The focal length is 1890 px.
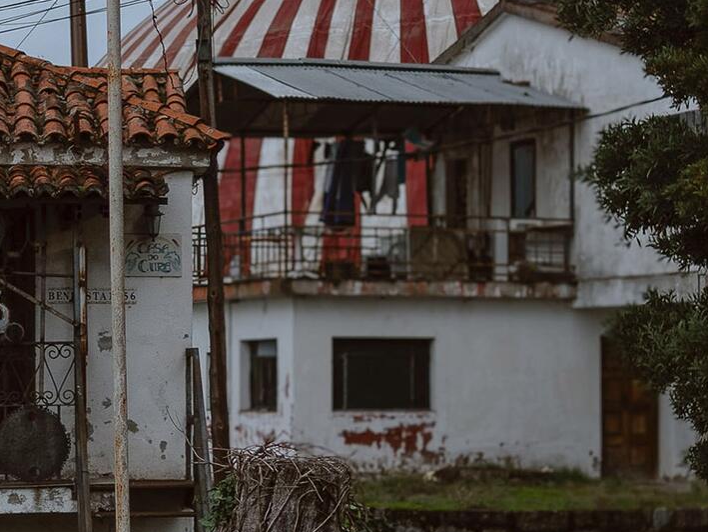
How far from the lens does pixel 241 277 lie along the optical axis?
29053 mm

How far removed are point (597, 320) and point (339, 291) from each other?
442 centimetres

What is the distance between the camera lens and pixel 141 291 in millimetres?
15699

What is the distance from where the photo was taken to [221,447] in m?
19.1

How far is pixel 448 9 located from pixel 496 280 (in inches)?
252

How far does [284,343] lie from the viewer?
28.2 m

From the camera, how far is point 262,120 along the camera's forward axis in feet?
93.6

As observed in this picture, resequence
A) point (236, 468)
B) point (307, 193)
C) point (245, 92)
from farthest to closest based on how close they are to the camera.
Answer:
point (307, 193) → point (245, 92) → point (236, 468)

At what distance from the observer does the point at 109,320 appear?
15.8 meters

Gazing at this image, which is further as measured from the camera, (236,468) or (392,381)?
(392,381)

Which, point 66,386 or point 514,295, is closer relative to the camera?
point 66,386

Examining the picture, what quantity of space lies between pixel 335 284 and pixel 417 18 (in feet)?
25.0

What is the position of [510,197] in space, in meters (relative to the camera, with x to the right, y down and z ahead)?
(2.51, -1.10, 30.66)

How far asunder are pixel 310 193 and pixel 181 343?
57.0 feet

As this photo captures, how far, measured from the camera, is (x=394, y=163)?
30.8 metres

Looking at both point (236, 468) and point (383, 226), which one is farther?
point (383, 226)

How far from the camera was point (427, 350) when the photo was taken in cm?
2871

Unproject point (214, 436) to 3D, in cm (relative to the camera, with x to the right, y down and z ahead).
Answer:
(-154, 188, 2077)

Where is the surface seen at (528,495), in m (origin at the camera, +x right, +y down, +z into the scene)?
(2.46, 3.23, 26.75)

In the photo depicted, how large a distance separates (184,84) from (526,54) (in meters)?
5.52

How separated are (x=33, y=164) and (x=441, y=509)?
10.7 metres

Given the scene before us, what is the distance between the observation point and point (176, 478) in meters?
15.6

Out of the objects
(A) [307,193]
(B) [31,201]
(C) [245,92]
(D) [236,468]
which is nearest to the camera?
(D) [236,468]
